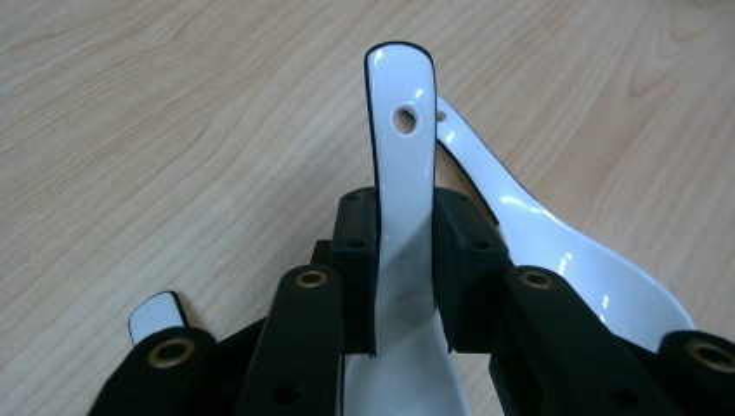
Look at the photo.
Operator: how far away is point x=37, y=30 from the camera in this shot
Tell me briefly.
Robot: 17.2cm or so.
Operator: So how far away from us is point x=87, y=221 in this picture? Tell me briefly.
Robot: Depth: 14.0cm.
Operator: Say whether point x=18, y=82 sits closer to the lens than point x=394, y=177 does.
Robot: no
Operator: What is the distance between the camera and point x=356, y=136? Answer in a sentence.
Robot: It's about 15.7cm away.
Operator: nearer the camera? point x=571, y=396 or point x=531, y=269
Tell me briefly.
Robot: Closer: point x=571, y=396
